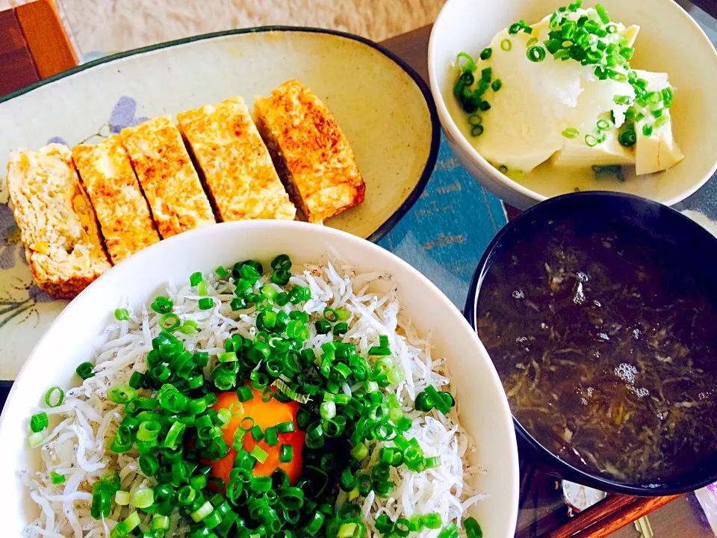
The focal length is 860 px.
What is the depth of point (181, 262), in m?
0.295
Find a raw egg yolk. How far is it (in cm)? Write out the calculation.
Pixel: (264, 422)
Opposite edges: (216, 395), (301, 470)
Span in pixels = sqrt((301 - 216)^2 + (470 - 395)^2) = 113 px
Physical span: about 3.7 cm
Depth = focal length * physical span / span in pixels = 860 * 3.7 / 113 = 28.2 cm
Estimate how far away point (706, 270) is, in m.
0.322
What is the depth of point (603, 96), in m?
0.350
